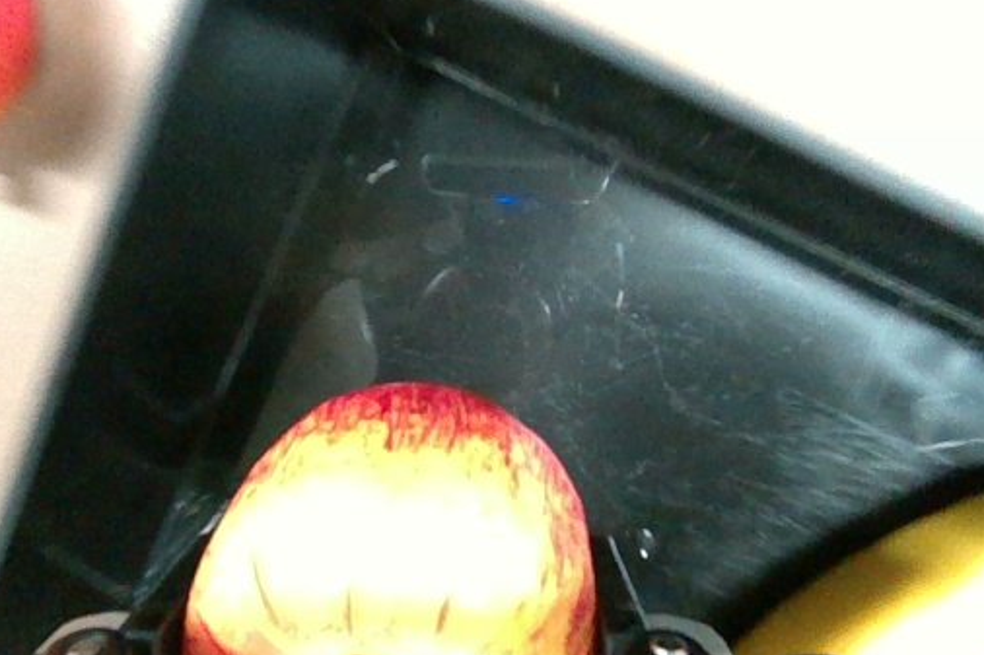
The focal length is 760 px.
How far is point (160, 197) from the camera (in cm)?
15.9
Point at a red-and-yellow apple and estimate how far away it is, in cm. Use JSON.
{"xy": [393, 572], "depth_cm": 11.0}
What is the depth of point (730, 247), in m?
0.230
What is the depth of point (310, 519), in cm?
11.3
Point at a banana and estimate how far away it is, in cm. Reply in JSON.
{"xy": [928, 607], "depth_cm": 20.7}
